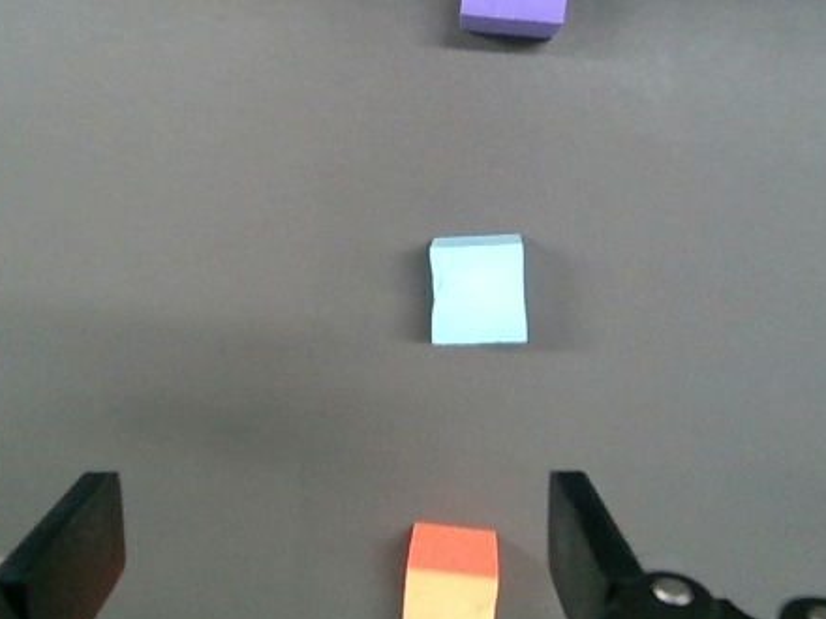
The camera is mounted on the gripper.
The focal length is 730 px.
In the frame, which way do you look from the orange block at pixel <449, 603> to find the blue block at pixel <479, 308>: down or up?
=> Up.
Estimate the width of the blue block at pixel <479, 308>: is it above 100 mm? Write 1 for yes and 0 for no.
=> 0
